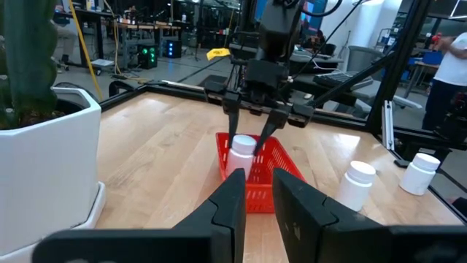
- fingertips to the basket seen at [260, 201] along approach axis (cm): 17.1
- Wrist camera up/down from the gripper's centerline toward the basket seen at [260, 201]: down
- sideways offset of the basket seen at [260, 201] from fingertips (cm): right by 2.3
